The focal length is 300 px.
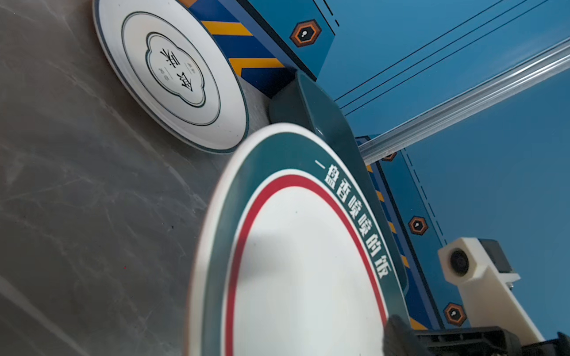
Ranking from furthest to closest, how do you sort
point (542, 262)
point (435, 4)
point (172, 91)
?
1. point (542, 262)
2. point (435, 4)
3. point (172, 91)

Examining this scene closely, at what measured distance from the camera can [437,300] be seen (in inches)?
26.76

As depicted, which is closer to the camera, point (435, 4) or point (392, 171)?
point (435, 4)

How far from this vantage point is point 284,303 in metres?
0.124

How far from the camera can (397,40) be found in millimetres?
478

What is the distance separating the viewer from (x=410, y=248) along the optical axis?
73.2cm

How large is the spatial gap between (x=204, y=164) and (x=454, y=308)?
25.74 inches

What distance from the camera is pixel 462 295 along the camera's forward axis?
24.6cm

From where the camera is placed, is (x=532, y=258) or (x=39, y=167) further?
(x=532, y=258)

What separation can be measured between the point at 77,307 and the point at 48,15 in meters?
0.185

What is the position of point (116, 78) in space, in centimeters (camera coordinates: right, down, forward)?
(-13.3, -7.5, 24.6)

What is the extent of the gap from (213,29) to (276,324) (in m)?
0.361

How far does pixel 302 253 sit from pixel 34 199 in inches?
5.73

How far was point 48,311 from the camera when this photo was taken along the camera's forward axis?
158 millimetres

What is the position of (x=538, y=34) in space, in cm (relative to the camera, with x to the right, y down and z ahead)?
(51.9, -27.6, 55.5)

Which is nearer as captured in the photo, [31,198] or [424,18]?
[31,198]

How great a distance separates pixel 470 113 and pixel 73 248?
0.799 m

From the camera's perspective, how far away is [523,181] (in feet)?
2.047

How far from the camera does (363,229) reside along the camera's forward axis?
0.193 meters

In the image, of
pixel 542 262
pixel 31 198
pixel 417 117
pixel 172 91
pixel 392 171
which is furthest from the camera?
pixel 392 171

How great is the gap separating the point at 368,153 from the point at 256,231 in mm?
727

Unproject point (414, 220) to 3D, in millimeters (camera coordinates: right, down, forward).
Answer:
(331, 101, 736)

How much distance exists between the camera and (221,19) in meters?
0.369
